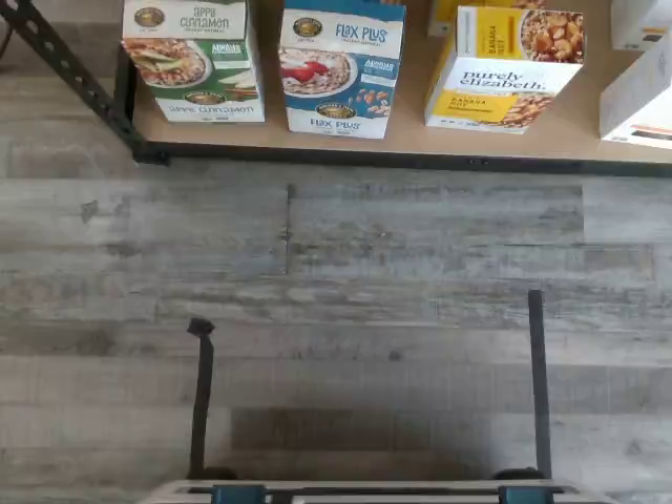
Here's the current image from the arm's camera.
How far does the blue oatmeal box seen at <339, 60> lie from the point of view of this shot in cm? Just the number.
65.3

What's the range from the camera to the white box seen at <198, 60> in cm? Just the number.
66.7

